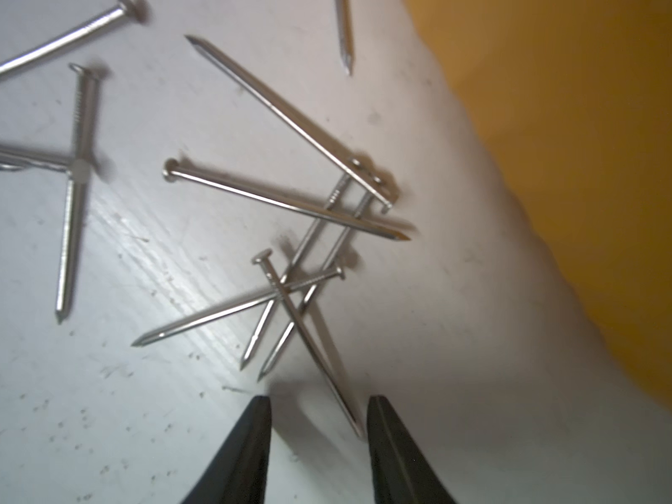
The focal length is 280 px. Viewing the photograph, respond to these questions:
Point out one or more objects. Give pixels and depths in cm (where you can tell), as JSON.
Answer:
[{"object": "storage box", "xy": [612, 174]}, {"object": "desk", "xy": [45, 393], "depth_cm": 9.0}]

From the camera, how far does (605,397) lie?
108mm

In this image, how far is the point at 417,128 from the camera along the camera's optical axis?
0.285 ft

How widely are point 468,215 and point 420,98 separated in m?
0.036

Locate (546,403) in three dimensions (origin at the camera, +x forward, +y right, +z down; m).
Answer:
(0.106, 0.074, 0.050)

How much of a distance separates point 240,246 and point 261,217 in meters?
0.011

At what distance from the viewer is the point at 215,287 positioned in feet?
0.293

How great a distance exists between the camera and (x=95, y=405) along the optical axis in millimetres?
92

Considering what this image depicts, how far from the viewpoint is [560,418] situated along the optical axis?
108 millimetres

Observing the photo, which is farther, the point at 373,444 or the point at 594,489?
the point at 594,489

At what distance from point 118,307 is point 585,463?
0.570 feet

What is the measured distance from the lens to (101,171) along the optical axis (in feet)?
0.265

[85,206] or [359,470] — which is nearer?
[85,206]

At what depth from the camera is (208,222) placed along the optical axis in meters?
0.086

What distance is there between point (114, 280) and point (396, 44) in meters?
0.110

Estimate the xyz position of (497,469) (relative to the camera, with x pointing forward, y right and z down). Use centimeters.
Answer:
(10.9, 5.9, 7.5)

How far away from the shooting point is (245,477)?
0.216ft
